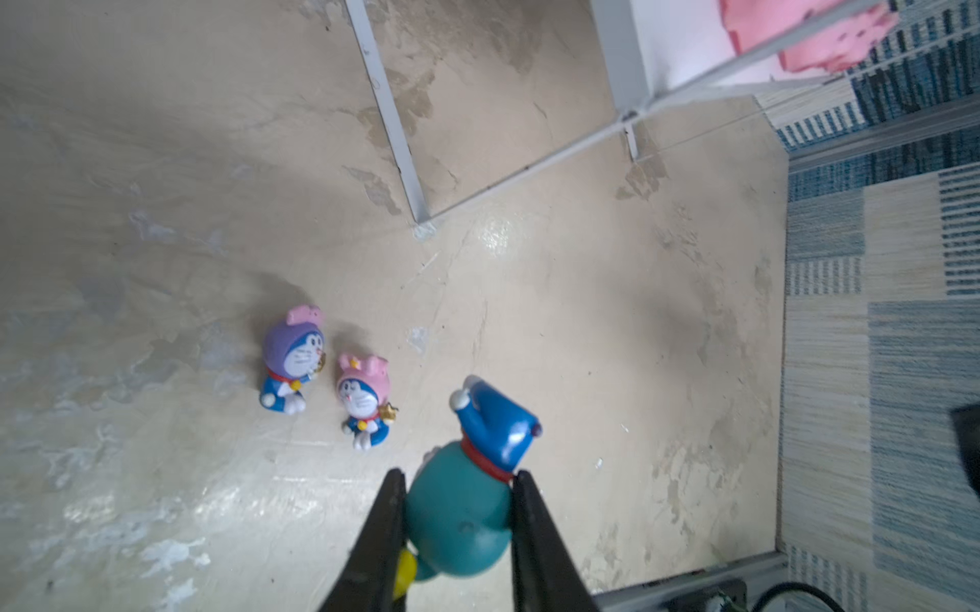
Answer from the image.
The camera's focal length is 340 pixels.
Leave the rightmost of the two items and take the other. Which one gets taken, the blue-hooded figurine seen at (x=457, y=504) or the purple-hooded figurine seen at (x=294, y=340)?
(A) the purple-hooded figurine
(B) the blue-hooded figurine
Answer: A
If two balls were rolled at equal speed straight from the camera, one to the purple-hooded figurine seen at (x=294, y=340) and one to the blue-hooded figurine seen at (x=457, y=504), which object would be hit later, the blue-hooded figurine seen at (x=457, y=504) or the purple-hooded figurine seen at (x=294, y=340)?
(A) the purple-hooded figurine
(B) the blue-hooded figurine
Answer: A
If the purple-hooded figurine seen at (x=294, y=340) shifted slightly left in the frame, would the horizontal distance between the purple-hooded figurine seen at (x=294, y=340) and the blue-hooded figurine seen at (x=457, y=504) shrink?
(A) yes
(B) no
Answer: B
